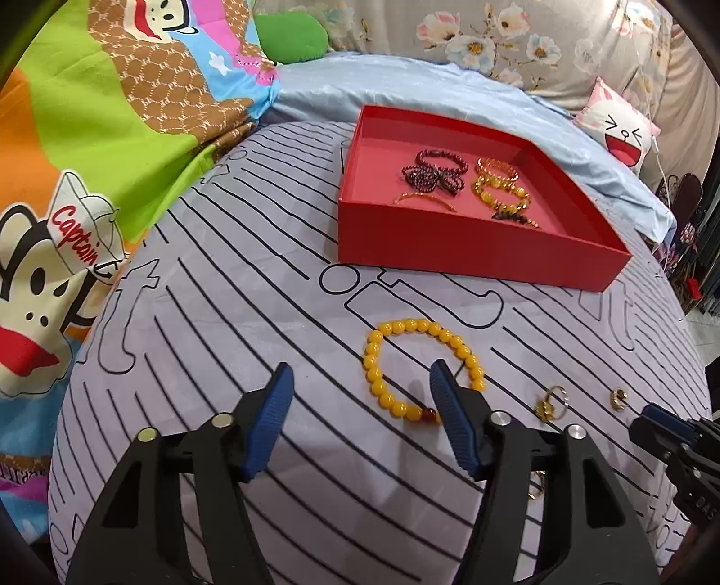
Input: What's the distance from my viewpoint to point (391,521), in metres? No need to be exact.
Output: It's roughly 0.09 m from the lens.
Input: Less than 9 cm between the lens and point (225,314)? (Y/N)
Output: N
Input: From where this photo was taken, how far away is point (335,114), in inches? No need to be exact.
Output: The camera is 17 in from point (335,114).
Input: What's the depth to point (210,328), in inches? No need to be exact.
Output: 6 in from the camera.
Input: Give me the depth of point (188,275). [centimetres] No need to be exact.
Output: The depth is 17 cm.
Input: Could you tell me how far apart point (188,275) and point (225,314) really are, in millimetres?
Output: 49 mm
